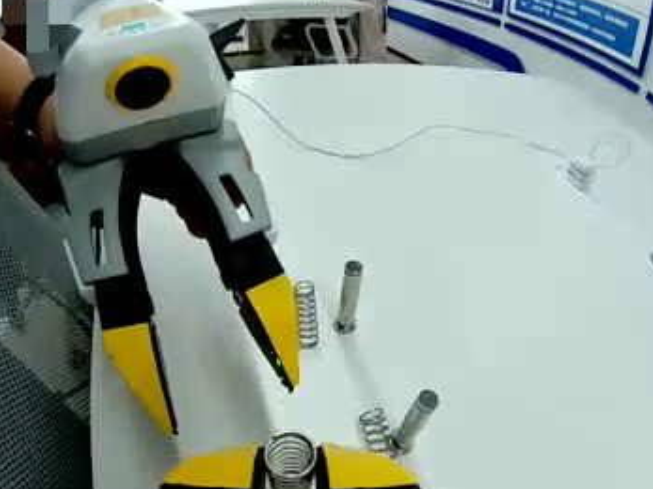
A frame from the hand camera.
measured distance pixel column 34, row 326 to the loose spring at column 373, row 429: 24 centimeters
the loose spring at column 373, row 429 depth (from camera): 22 centimeters
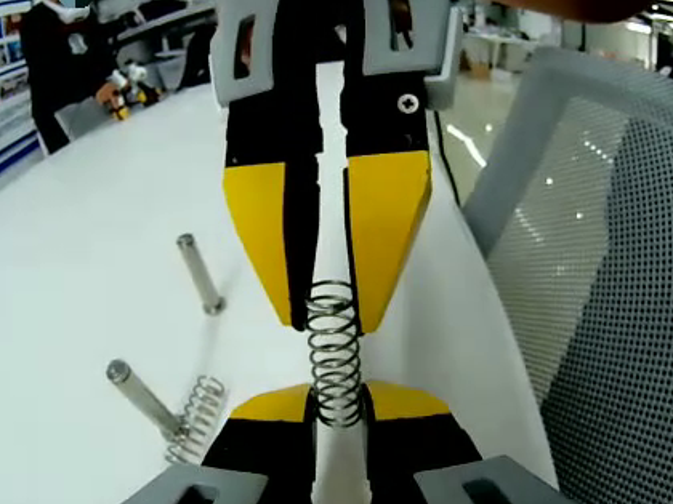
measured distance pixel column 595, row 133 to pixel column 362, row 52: 20 centimeters
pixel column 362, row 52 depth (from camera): 8 centimeters
